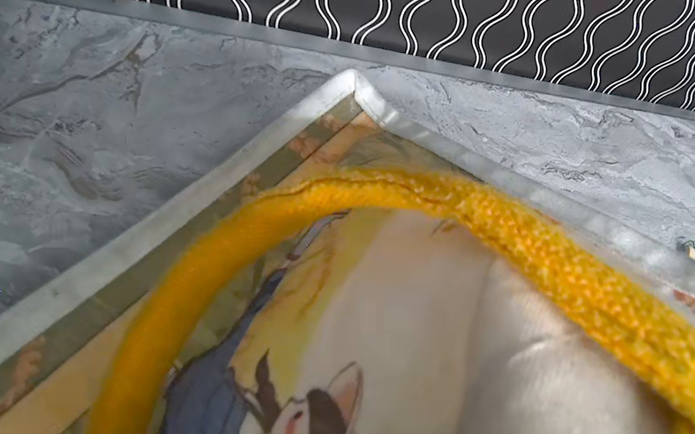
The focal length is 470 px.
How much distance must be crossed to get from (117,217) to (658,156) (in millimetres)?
523

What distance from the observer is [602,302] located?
76 mm

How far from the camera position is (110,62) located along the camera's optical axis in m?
0.397

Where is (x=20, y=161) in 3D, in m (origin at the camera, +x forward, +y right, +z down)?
(0.354, -0.197, -0.034)

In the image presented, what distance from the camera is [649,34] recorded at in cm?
46.8

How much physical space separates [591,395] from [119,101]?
384 mm

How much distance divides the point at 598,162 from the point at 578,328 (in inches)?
17.60

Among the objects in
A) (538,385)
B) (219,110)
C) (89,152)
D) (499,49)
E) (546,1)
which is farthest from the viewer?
(499,49)

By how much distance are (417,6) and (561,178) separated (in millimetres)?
213

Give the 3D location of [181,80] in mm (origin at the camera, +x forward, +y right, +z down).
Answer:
(401, -122, -99)

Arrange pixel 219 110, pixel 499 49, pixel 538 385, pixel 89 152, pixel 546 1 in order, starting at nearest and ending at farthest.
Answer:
pixel 538 385 < pixel 89 152 < pixel 219 110 < pixel 546 1 < pixel 499 49

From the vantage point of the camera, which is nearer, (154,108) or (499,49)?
(154,108)

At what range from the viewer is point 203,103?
0.396m

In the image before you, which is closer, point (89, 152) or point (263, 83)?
point (89, 152)

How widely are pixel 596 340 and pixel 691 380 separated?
16 mm

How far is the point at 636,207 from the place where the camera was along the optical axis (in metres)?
0.442

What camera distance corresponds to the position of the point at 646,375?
0.068 m

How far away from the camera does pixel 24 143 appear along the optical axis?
0.359 metres

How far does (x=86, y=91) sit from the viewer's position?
383 mm

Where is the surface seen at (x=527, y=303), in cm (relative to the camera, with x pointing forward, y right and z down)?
(8.8, 3.5, 1.6)

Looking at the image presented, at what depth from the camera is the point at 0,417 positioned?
0.912 feet

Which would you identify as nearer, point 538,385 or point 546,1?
point 538,385

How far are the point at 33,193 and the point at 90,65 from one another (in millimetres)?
101
